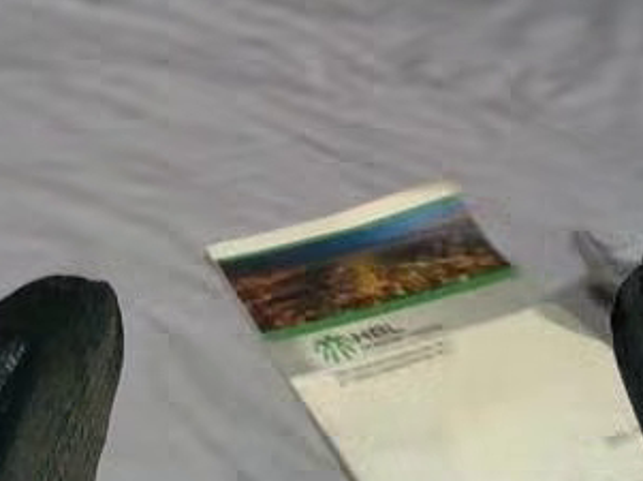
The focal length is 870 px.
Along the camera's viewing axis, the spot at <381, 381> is 50.2 cm out.
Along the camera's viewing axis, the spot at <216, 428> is 46.3 cm out.
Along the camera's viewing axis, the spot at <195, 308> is 53.8 cm out.
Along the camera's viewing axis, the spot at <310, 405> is 48.4 cm out.
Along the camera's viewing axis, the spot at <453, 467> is 45.6 cm out.
